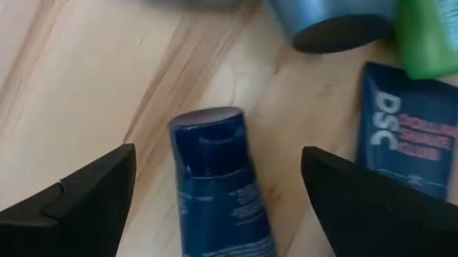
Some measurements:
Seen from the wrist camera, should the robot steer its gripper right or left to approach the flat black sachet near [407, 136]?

right

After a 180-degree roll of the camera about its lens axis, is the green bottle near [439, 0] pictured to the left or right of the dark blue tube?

left

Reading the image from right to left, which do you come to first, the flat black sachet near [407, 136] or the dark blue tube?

the flat black sachet

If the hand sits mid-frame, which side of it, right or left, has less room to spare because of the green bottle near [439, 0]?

right

